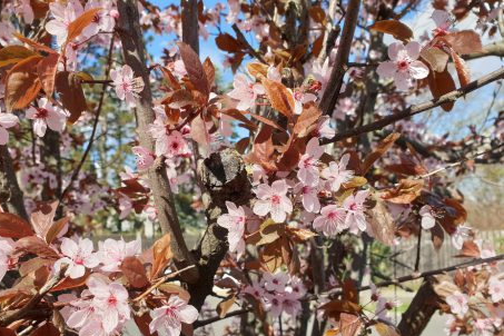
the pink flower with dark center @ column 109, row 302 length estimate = 2.4 cm.
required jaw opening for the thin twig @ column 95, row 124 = 0.3 cm.
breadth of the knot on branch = 3.0 cm.
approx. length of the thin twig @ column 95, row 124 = 12.0 cm.
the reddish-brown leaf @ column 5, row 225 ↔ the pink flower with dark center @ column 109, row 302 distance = 6.5 cm.
